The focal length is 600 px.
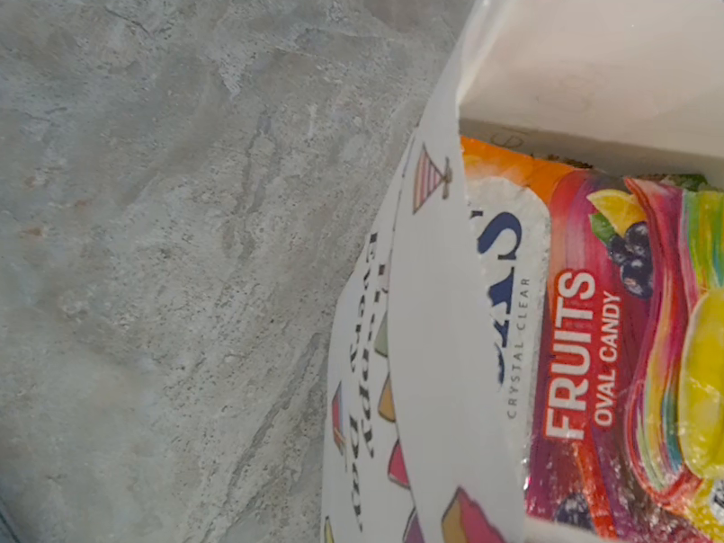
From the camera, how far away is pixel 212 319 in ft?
1.220

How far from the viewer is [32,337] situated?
362mm

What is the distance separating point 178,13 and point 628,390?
0.380 m

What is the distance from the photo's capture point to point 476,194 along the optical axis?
17.9 centimetres

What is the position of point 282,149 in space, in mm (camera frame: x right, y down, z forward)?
(-45, -73, 407)

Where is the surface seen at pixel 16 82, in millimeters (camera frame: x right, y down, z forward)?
(-187, -103, 405)

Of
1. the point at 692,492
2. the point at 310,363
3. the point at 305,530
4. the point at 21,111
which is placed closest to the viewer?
the point at 692,492

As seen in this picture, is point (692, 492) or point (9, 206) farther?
point (9, 206)

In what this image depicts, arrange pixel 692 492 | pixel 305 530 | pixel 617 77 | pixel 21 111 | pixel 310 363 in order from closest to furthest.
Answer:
pixel 692 492 < pixel 617 77 < pixel 305 530 < pixel 310 363 < pixel 21 111

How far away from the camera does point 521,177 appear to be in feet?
0.593

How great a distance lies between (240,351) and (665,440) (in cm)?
25.8

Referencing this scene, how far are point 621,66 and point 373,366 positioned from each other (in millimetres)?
110

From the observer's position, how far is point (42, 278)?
1.221ft

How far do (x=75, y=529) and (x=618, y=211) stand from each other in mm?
292

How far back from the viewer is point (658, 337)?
0.517 ft

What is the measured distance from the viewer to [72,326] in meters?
0.365

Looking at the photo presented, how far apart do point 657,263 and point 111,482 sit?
28.7 centimetres

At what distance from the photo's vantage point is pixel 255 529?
34.1 cm

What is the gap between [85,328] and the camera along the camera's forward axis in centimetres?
36.6

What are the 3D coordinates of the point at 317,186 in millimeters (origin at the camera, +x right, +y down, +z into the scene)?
(-23, -51, 401)

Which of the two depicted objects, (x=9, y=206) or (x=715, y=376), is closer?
(x=715, y=376)

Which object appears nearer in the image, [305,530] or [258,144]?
[305,530]

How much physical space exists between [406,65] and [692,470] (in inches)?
13.67
